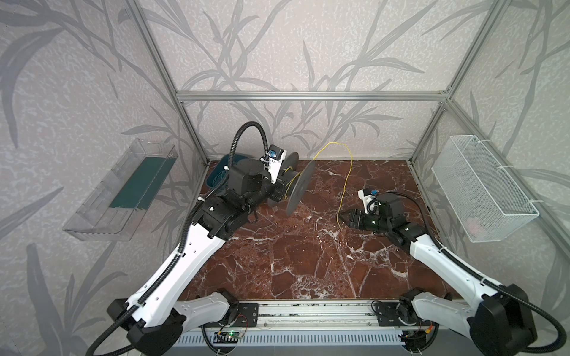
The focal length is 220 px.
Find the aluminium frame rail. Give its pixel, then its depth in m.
(182, 97), 0.959 m
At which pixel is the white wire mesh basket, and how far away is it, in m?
(486, 202), 0.647 m
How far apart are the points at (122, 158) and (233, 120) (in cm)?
50.4
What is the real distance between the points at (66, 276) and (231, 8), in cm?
91.4
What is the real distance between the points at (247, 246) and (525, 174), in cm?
98.7
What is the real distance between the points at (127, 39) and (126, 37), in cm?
0.6
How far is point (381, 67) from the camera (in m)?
0.902
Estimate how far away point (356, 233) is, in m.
0.957
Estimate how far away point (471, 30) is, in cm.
79.4
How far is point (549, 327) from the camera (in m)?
0.603
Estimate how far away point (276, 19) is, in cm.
77.0
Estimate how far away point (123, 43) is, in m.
0.707
